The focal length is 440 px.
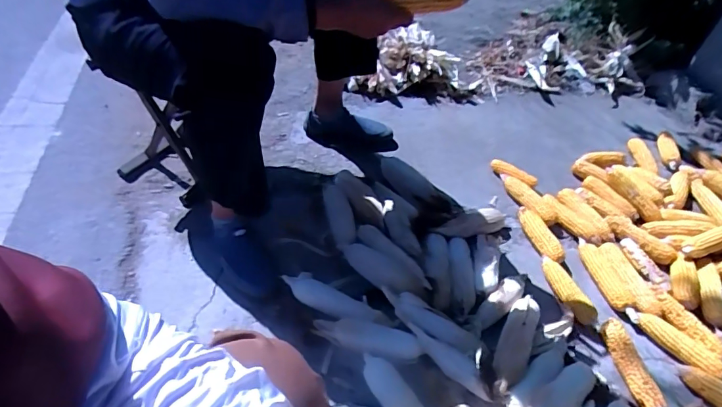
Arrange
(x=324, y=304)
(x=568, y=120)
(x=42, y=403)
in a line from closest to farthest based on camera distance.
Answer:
(x=42, y=403), (x=324, y=304), (x=568, y=120)

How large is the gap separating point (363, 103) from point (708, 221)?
3.566 feet

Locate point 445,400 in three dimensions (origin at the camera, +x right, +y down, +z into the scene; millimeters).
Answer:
(155, 362, 810)

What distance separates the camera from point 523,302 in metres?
0.945

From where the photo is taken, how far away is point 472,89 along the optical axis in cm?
170.5

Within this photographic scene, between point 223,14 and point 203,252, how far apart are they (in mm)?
525

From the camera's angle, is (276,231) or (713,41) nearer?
(276,231)

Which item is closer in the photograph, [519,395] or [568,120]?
[519,395]

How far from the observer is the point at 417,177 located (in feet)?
3.956

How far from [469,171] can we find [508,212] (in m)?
0.207

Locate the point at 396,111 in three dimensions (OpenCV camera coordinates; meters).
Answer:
(0.121, -0.313, 1.506)

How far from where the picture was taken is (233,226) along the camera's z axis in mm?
933

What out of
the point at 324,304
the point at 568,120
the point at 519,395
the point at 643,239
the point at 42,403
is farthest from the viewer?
the point at 568,120

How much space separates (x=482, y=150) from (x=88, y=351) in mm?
1343

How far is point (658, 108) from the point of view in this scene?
1.727 m

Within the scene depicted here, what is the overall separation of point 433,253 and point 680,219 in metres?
0.736

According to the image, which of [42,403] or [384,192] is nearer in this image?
[42,403]

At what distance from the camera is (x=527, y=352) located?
2.742 ft

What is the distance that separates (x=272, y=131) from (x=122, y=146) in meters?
0.415

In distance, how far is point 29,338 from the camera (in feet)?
0.672

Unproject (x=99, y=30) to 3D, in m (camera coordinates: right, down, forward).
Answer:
(-0.471, -0.311, 0.798)

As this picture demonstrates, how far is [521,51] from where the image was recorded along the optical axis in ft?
6.389

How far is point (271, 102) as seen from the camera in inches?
56.51
